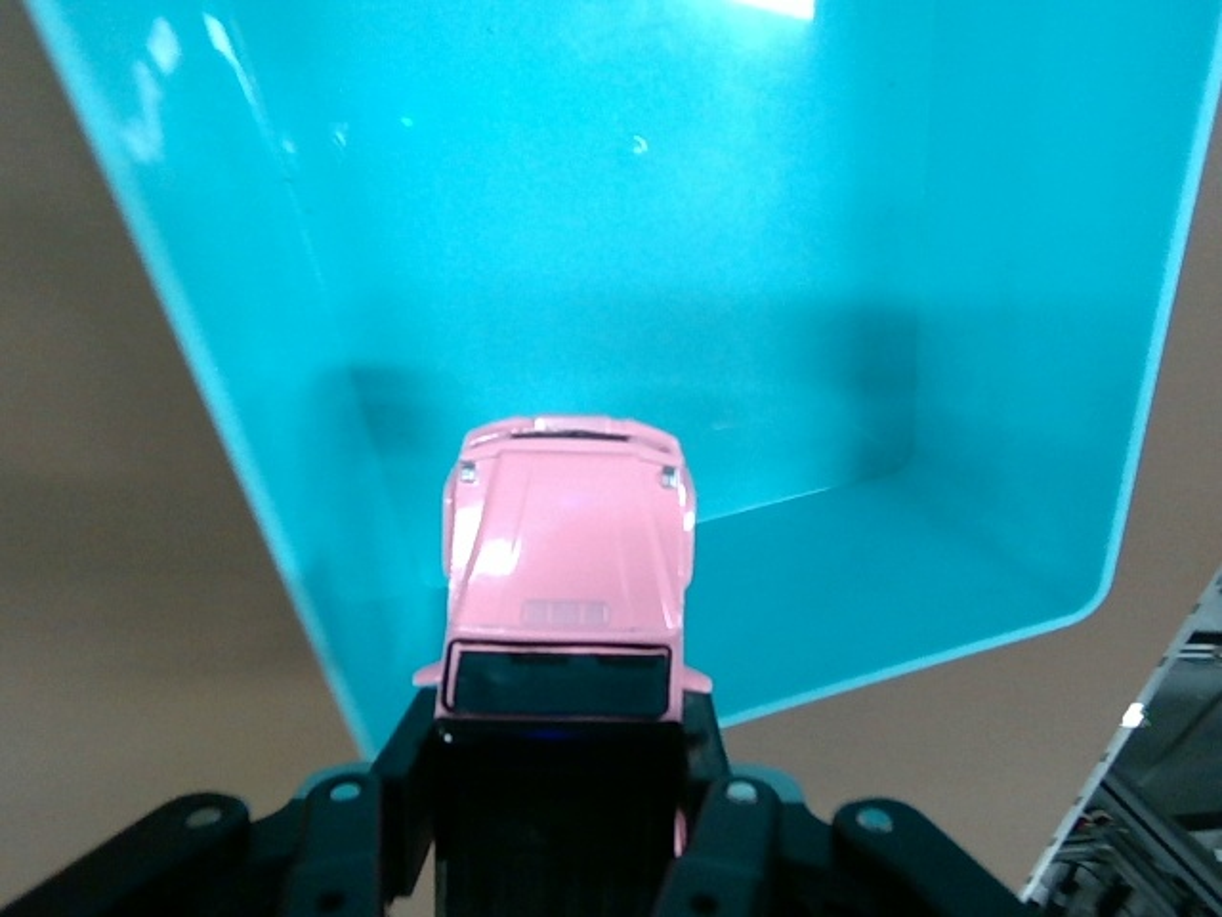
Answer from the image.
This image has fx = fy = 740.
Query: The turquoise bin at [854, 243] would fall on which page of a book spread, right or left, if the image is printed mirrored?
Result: left
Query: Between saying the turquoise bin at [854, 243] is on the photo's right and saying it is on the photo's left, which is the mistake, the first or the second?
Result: the second
